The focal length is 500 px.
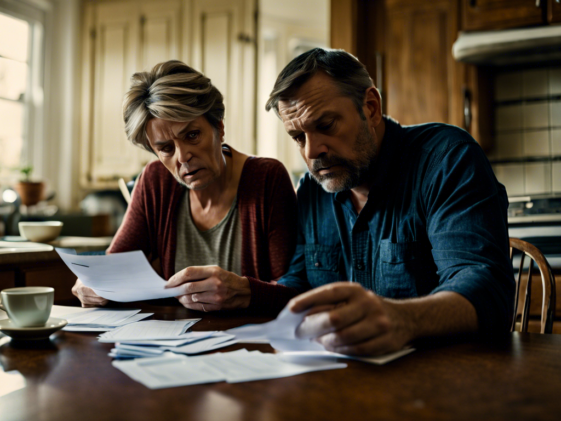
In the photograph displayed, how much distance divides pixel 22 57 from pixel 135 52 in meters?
0.75

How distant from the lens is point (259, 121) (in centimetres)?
351

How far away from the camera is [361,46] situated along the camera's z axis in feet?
9.68

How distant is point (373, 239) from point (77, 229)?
2.11 m

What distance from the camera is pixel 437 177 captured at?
105 centimetres

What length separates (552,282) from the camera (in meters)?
1.13

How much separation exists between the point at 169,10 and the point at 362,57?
1.39 metres

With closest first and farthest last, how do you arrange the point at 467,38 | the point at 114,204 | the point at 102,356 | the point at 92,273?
the point at 102,356, the point at 92,273, the point at 467,38, the point at 114,204

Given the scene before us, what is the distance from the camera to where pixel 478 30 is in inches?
105

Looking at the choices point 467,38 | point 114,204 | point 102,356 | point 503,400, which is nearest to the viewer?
point 503,400

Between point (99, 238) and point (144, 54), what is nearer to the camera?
point (99, 238)

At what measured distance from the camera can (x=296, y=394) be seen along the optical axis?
552mm

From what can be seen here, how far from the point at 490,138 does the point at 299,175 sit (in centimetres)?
125

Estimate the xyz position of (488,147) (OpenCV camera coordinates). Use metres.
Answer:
(1.21, -0.37, 2.95)

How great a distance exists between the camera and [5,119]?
320 centimetres

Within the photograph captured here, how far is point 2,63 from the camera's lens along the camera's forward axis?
316cm

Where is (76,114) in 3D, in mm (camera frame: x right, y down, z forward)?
(-1493, -699, 3591)

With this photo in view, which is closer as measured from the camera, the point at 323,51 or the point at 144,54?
the point at 323,51

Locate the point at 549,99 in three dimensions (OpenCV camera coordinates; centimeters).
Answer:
(153, -63, 290)

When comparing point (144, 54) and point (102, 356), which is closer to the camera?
point (102, 356)

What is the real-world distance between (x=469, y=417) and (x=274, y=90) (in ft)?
2.92

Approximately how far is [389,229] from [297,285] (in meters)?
0.26

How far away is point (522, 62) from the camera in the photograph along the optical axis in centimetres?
281
